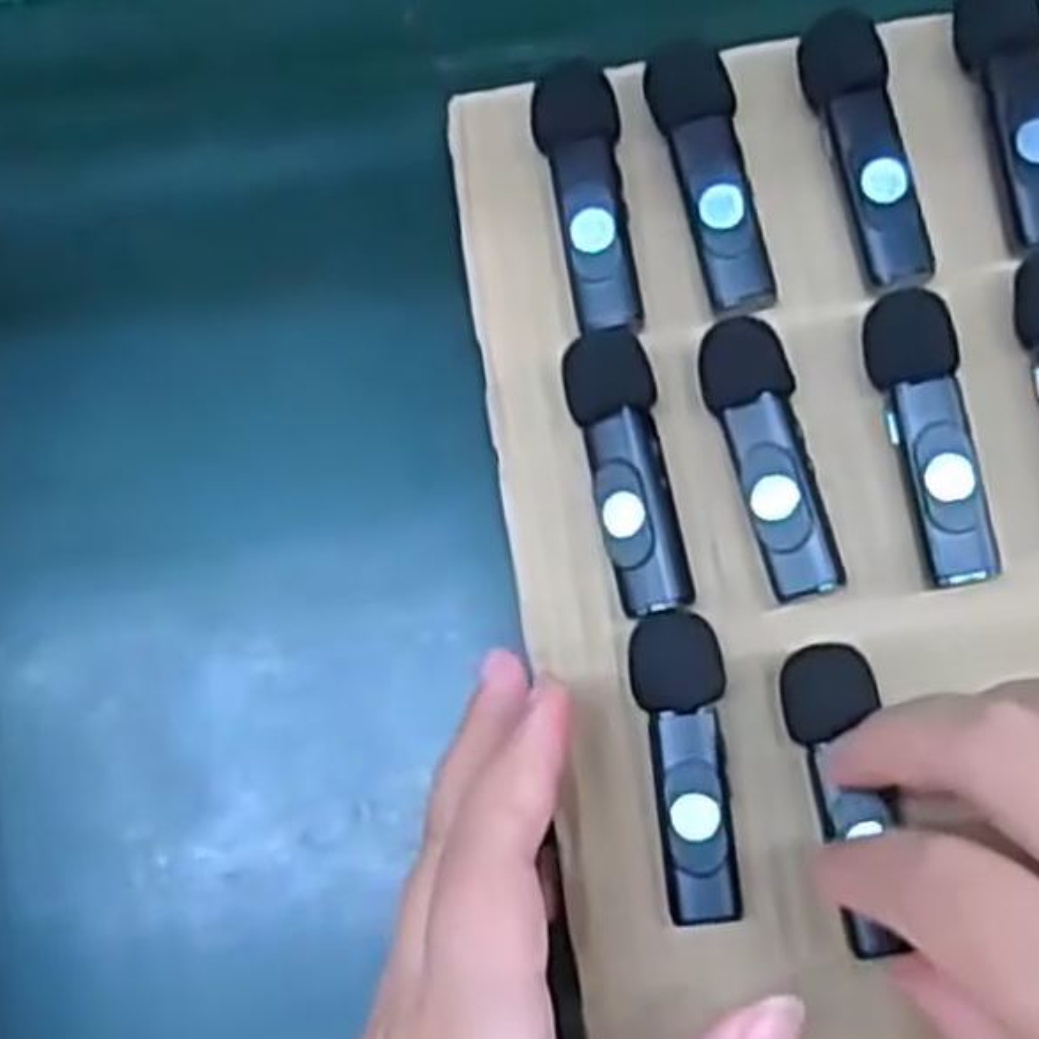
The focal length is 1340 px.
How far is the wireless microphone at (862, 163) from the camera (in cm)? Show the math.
Edge pixels: (829, 13), (895, 288)
True size parallel to the image plane ≈ 6.5 cm
Apparent size = √((895 - 829)² + (288 - 13)²) = 283 px
Distance from the camera = focal length · true size / apparent size = 1340 · 6.5 / 283 = 30.8 cm
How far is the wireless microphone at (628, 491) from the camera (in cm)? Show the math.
Edge pixels: (597, 332), (661, 611)
True size parallel to the image plane ≈ 6.4 cm
Apparent size = √((661 - 597)² + (611 - 332)²) = 286 px
Distance from the camera = focal length · true size / apparent size = 1340 · 6.4 / 286 = 30.0 cm
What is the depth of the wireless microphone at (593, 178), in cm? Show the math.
Edge pixels: (567, 62), (599, 331)
True size parallel to the image plane ≈ 6.3 cm
Apparent size = √((599 - 567)² + (331 - 62)²) = 271 px
Distance from the camera = focal length · true size / apparent size = 1340 · 6.3 / 271 = 31.2 cm
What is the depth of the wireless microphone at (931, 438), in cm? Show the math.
Edge pixels: (898, 290), (956, 587)
True size parallel to the image plane ≈ 6.7 cm
Apparent size = √((956 - 898)² + (587 - 290)²) = 303 px
Distance from the camera = focal length · true size / apparent size = 1340 · 6.7 / 303 = 29.6 cm
